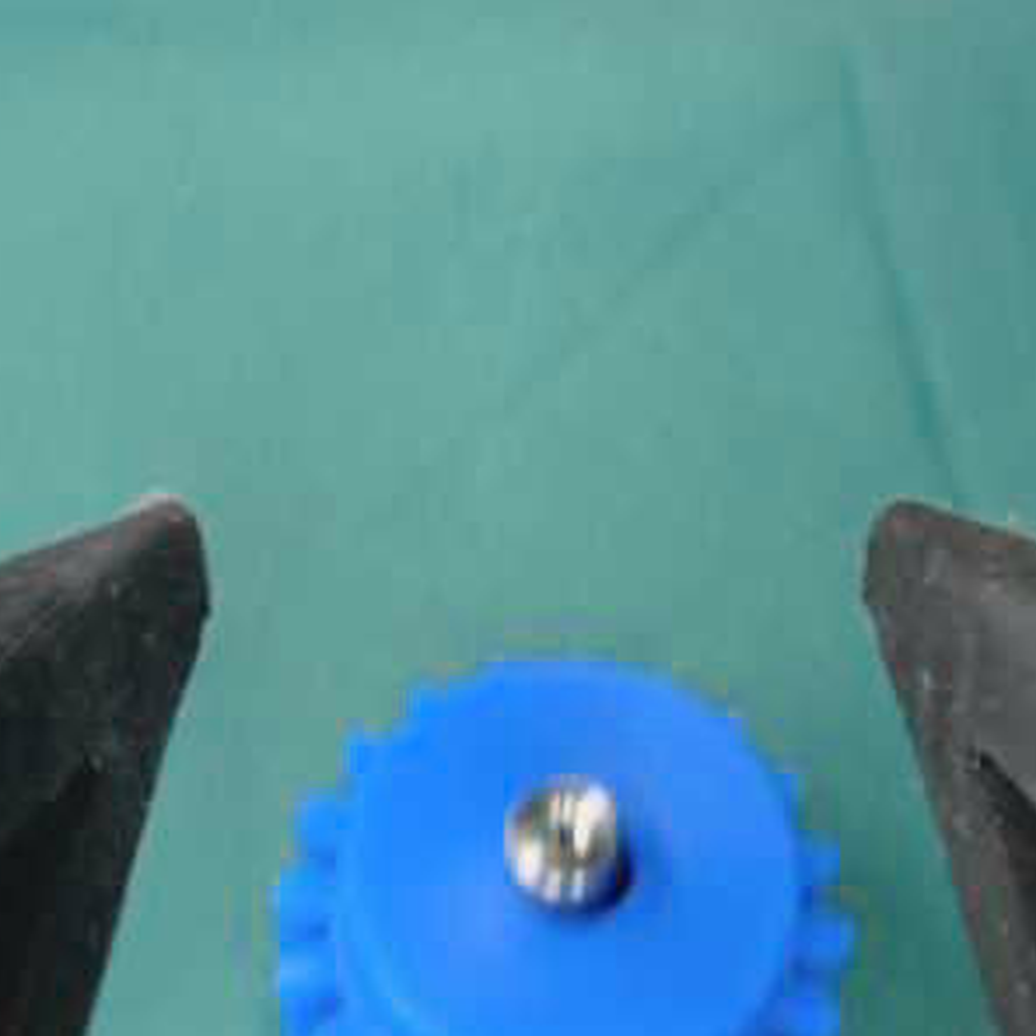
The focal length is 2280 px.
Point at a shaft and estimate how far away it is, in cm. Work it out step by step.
Location: (561, 841)
Edge pixels: (550, 781), (577, 915)
Size in the image = sqrt((577 - 550)^2 + (915 - 781)^2) = 137 px
Real size: about 1.4 cm
Distance from the camera = focal length * real size / size in the image = 2280 * 1.4 / 137 = 23.3 cm
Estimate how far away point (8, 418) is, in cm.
32.1
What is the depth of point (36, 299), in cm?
33.3
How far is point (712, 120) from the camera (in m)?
0.359
